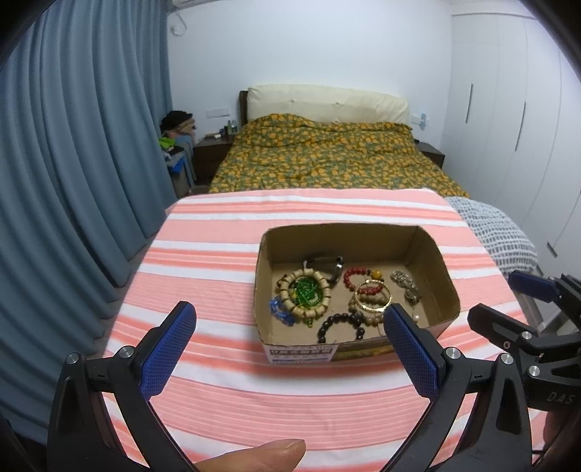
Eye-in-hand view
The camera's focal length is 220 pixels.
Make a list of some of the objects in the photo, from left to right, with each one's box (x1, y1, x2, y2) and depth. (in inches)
bed: [106, 189, 525, 472]; 9.6 in
bed: [210, 85, 468, 197]; 69.3 in
cardboard box: [254, 223, 460, 363]; 15.7 in
wooden bead bracelet: [277, 268, 331, 321]; 13.6 in
black bead bracelet: [318, 312, 365, 344]; 12.6 in
red bead bracelet: [344, 268, 383, 295]; 15.0 in
wooden bead bracelet: [348, 293, 387, 327]; 12.5 in

